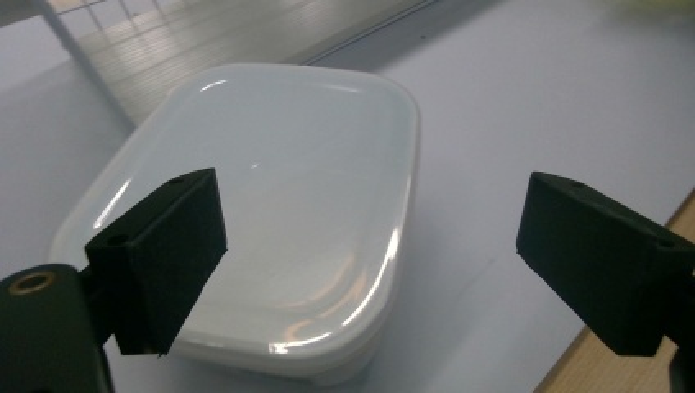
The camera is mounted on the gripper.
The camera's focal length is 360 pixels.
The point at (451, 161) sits 0.211 metres from the camera.
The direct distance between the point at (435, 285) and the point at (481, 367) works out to 0.038 metres.
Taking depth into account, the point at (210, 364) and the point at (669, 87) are 0.329 metres apart.
